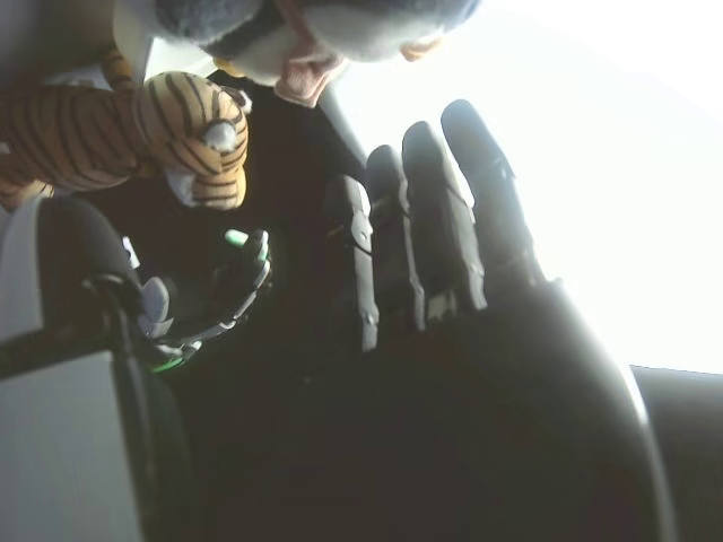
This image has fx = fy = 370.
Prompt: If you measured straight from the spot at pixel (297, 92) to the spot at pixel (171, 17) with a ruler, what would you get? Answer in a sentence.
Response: The straight-line distance between the spot at pixel (297, 92) and the spot at pixel (171, 17) is 9.7 cm.

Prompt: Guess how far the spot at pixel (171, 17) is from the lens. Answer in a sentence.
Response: The spot at pixel (171, 17) sits 15.5 cm from the camera.

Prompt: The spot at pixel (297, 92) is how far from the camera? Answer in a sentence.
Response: From the look of it, the spot at pixel (297, 92) is 24.6 cm from the camera.

